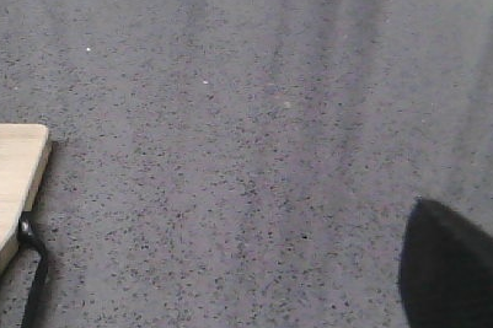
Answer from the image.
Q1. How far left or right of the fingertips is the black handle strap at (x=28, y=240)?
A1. I'd say 3.9 inches left.

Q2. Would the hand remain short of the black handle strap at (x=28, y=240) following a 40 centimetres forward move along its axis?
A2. No.

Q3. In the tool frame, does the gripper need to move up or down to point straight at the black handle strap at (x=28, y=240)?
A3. It's down in the gripper's frame.

